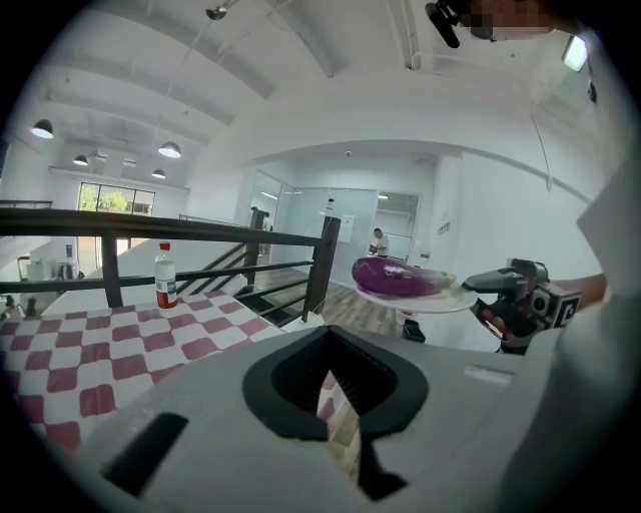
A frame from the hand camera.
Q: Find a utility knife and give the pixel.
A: I don't see any utility knife in this image.
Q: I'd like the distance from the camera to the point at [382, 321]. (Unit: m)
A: 2.2 metres
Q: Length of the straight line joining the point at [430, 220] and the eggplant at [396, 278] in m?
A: 3.4 metres
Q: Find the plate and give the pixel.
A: [433, 300]
